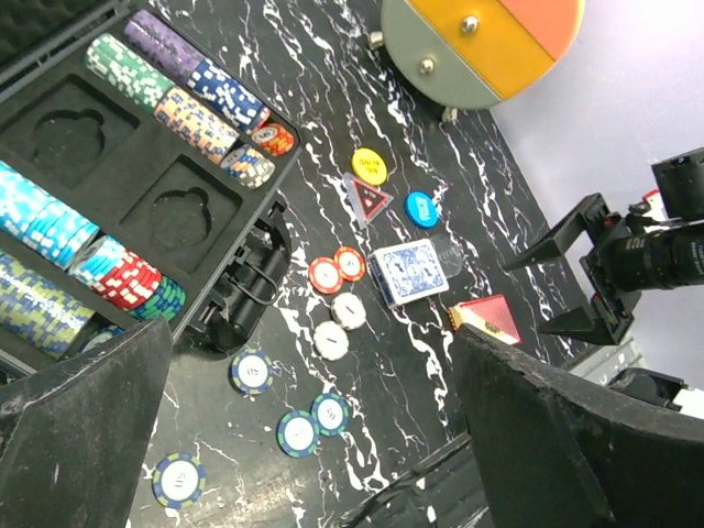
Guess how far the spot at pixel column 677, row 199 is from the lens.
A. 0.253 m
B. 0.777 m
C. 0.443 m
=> C.
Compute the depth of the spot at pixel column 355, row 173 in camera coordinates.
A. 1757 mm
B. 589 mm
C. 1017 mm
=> B.
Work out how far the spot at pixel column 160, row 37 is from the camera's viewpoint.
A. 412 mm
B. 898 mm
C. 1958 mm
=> A.
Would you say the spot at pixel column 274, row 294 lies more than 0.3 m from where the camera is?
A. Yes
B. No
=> A.
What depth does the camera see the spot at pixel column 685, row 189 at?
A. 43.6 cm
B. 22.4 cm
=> A.
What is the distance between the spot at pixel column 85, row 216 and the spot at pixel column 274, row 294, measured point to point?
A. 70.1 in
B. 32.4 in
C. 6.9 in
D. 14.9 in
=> C.
